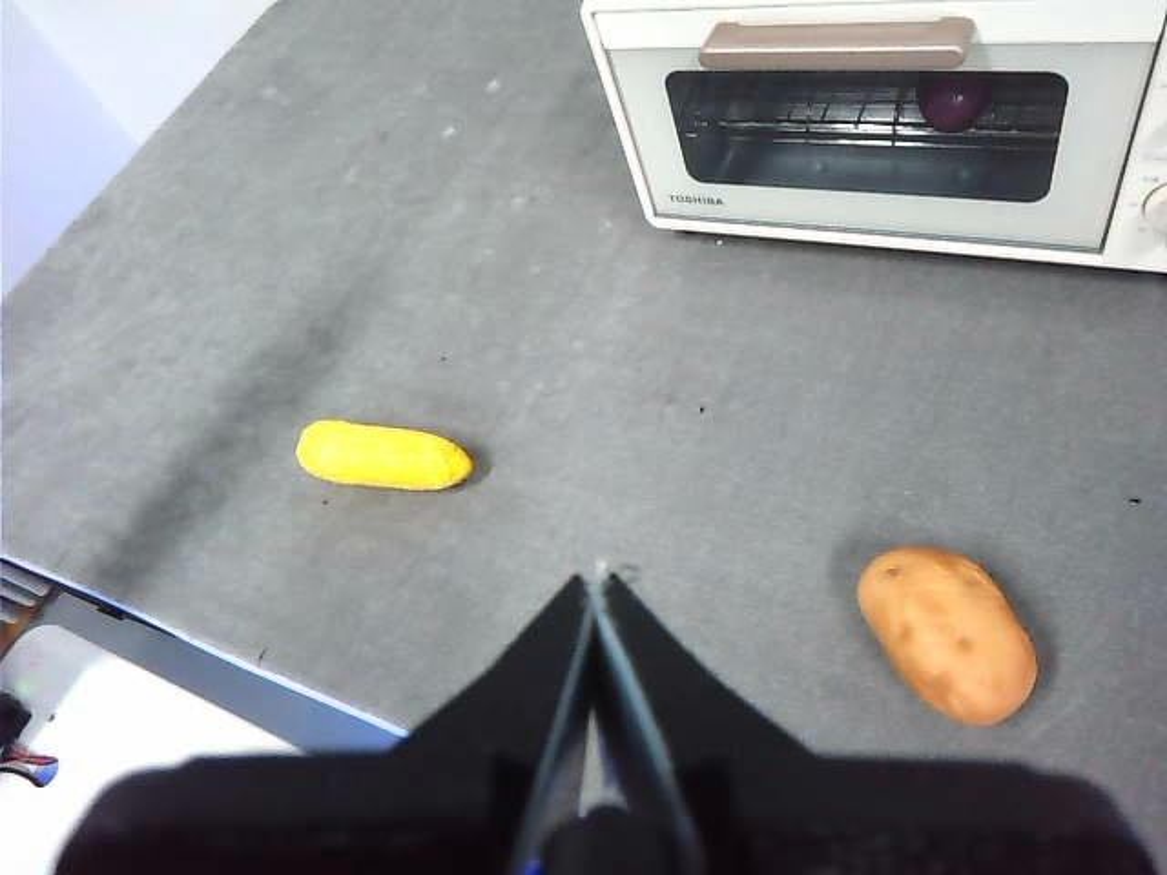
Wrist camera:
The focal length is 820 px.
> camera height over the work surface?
45 centimetres
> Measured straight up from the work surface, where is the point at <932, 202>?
6 centimetres
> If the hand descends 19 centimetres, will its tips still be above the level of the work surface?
yes
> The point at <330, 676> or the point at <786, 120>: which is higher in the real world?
the point at <786, 120>
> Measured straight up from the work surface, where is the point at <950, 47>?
19 centimetres
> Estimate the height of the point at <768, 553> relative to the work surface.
0 centimetres
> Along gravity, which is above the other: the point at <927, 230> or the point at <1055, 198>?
the point at <1055, 198>
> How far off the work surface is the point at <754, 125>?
11 centimetres
